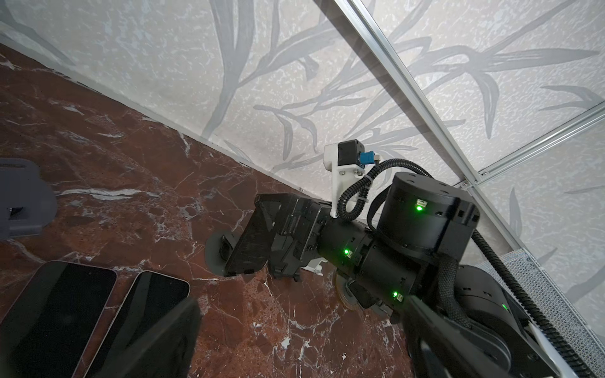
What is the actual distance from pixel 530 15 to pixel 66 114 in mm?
859

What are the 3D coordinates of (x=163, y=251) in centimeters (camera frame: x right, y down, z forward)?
(-21.4, 9.1, 32.8)

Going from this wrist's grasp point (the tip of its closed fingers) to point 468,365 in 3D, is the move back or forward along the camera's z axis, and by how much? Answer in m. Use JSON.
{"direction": "back", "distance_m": 0.035}

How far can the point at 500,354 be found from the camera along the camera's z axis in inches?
5.50

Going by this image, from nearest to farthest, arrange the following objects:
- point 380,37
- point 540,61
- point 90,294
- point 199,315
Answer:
point 199,315, point 90,294, point 380,37, point 540,61

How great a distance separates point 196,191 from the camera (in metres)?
0.420

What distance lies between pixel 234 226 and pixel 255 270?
107mm

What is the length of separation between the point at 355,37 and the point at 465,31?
228mm

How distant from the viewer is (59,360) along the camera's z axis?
0.211m

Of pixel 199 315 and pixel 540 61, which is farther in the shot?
pixel 540 61

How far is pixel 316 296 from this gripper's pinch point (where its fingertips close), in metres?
0.436

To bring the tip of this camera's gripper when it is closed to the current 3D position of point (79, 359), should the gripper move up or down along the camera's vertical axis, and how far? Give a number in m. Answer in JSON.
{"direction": "down", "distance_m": 0.115}

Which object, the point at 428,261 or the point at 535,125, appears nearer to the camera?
the point at 428,261

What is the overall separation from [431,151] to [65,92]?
2.836 feet

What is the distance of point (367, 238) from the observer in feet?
0.742

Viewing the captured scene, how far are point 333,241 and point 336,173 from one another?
0.074m

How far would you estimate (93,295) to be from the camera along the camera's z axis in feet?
0.812

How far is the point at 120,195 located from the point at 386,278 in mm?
389

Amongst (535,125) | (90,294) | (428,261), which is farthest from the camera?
(535,125)

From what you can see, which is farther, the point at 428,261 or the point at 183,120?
the point at 183,120

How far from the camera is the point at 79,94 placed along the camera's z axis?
0.364 m

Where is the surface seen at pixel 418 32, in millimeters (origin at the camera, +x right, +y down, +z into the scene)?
(234, -289, 422)

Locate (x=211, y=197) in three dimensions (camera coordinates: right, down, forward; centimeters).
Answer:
(-18.5, 1.9, 43.6)

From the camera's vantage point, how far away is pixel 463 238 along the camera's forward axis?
0.561ft

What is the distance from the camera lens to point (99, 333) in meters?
0.237

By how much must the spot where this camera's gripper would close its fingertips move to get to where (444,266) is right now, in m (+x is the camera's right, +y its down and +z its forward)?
(0.119, 0.010, 0.081)

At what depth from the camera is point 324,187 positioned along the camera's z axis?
2.393 feet
